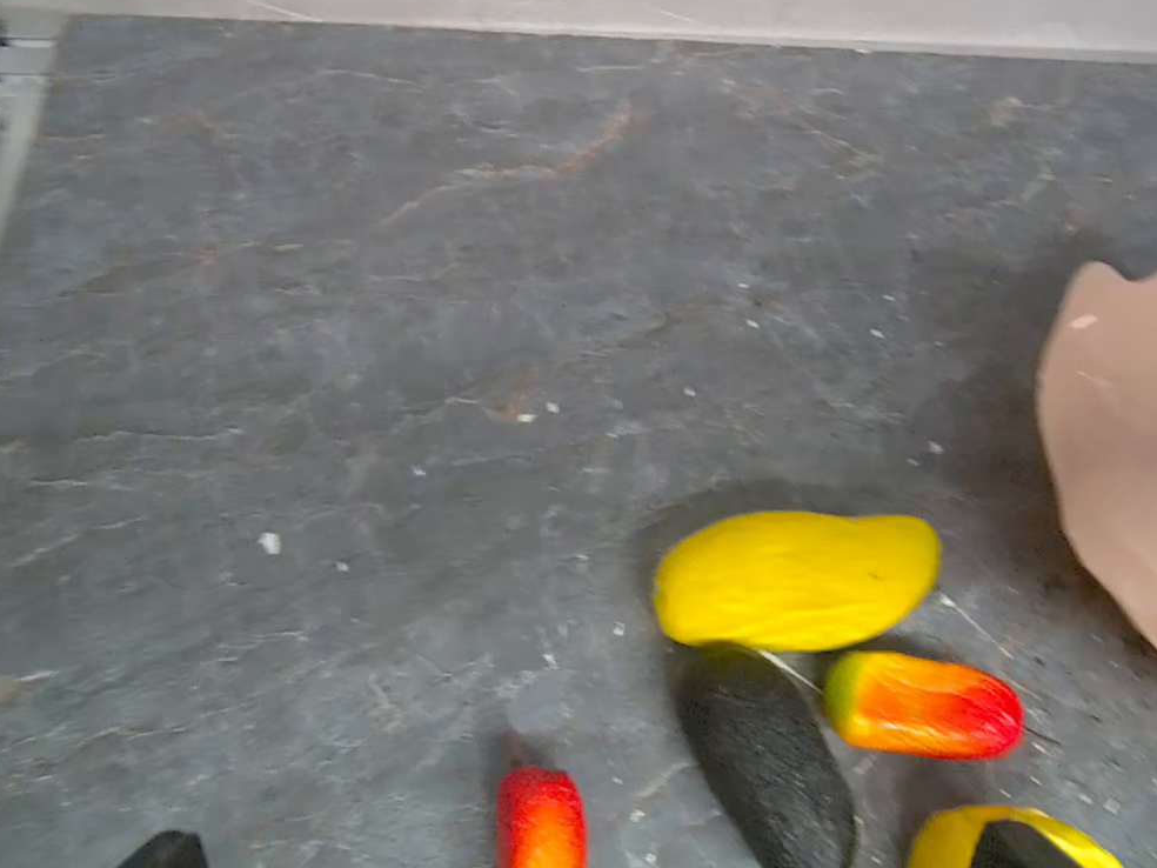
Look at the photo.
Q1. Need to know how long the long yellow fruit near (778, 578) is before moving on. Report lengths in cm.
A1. 11.8 cm

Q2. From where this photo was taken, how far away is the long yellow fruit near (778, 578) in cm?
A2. 33.1 cm

